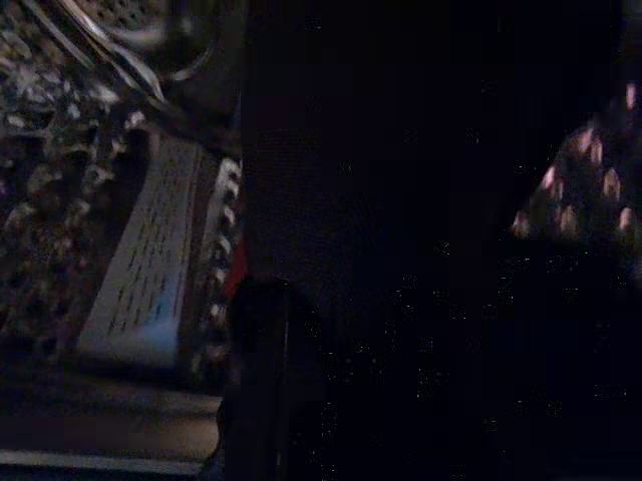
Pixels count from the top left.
Check the photo: how much farther is point (149, 166) than point (112, 321) in millimetres? Answer in JSON.
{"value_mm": 73}
distance point (112, 321) and point (98, 333)
Measure in millimetres. Answer in JSON.
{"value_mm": 12}
Which lies at a shorter distance from the camera: point (116, 250) or point (123, 371)? Answer in JSON.
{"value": "point (123, 371)"}
Give me the depth of point (98, 333). Measure in millimetres. Answer in JSON.
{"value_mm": 291}
